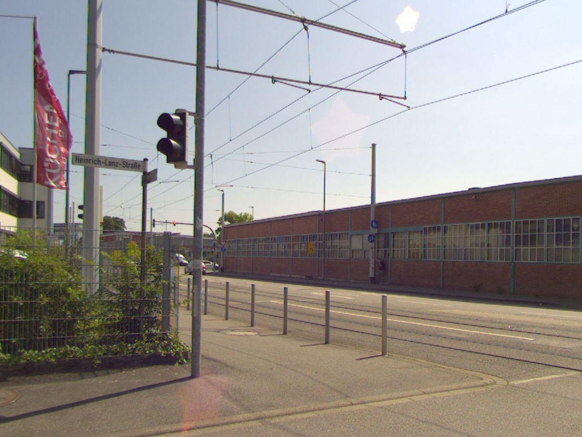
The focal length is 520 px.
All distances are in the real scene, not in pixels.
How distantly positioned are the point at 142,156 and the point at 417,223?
87.3ft

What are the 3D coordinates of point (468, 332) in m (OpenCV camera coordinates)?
(3.62, 2.23, 10.46)

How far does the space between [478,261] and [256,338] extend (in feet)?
69.1

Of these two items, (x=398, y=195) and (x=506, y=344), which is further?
(x=398, y=195)

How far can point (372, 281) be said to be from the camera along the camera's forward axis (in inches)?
1352

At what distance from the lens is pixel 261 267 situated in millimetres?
53761

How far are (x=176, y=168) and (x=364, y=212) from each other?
31855 millimetres

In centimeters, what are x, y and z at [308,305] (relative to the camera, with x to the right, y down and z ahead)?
(54, 257, 1585)

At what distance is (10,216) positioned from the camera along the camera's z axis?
49.6 meters

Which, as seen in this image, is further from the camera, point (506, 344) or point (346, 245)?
point (346, 245)

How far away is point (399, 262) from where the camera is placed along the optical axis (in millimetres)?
33236

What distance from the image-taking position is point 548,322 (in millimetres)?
12231

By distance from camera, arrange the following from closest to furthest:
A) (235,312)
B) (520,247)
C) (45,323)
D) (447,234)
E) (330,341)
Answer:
(45,323) → (330,341) → (235,312) → (520,247) → (447,234)

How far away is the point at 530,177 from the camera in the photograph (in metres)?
24.7

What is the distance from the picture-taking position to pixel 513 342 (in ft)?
30.8

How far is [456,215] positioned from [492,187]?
291cm

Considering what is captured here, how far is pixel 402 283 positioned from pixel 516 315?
17173mm

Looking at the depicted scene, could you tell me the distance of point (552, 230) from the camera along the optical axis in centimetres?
2416

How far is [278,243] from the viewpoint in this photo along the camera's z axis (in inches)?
1977

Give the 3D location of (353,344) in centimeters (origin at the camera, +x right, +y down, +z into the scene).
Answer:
(109, 210, 893)

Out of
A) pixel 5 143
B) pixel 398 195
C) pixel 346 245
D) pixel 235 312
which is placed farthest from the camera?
pixel 5 143

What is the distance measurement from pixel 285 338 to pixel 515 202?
65.2ft

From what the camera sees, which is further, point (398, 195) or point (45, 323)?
point (398, 195)
